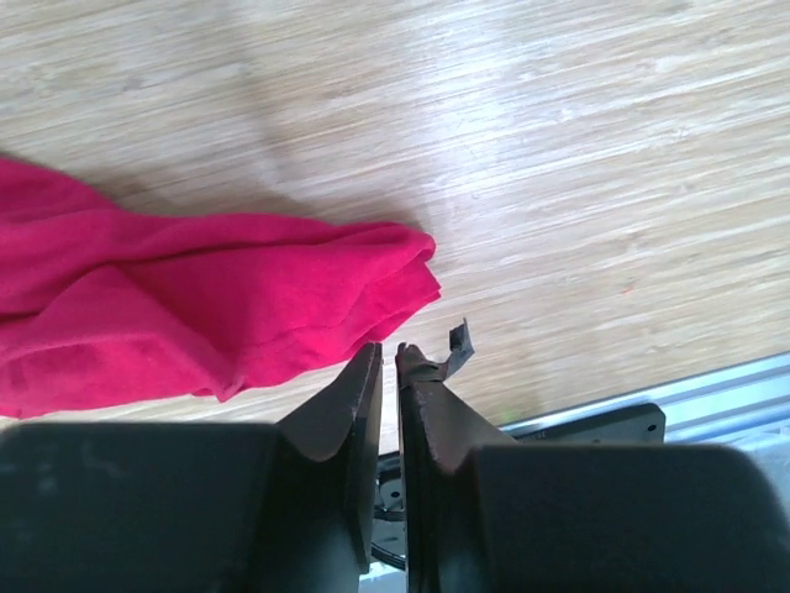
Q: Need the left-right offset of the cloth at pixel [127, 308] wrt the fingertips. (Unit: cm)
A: Left by 10.2 cm.
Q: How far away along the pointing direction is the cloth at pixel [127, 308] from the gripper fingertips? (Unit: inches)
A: Approx. 1.3 in.
